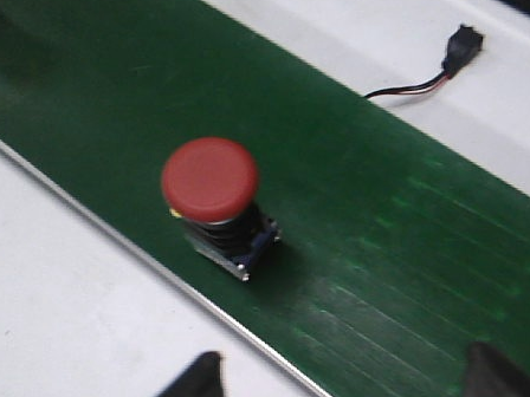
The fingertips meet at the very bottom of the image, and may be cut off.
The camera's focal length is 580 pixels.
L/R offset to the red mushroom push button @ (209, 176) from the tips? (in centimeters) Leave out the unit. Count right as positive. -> -6
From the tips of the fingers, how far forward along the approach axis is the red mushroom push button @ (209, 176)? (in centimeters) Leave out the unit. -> 12
